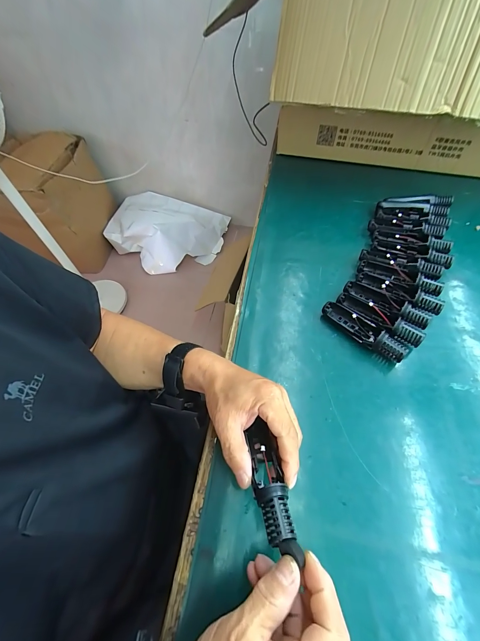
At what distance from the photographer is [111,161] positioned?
5.215 feet

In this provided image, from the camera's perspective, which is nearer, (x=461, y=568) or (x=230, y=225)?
(x=461, y=568)

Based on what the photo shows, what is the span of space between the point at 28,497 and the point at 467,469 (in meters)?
0.41

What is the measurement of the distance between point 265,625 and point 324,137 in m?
0.78

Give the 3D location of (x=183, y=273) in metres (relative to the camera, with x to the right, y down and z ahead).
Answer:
(-0.317, -0.264, 1.532)

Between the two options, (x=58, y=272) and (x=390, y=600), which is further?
(x=58, y=272)

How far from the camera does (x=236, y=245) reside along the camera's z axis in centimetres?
149.4

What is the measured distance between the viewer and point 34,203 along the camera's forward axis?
1194 mm

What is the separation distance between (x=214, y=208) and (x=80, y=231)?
755 millimetres

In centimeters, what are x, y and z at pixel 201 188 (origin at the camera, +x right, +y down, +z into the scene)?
(-22.5, -77.3, 159.0)

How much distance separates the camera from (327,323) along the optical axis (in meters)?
0.41

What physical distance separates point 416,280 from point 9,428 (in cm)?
50.2

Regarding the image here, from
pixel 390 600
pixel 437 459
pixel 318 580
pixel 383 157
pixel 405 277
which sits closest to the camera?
pixel 318 580

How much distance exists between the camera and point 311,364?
37.2 cm

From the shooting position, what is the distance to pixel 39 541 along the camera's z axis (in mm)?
205

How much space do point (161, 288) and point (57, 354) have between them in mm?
1348

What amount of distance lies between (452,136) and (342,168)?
0.22 m

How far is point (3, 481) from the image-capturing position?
17.7 cm

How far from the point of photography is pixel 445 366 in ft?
1.19

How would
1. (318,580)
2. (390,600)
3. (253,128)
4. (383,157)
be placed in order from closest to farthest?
(318,580) → (390,600) → (383,157) → (253,128)

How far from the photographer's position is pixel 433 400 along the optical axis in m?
0.34

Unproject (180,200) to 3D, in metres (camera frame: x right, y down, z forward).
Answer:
(-0.368, -0.741, 1.673)

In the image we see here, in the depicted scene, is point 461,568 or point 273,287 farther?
point 273,287
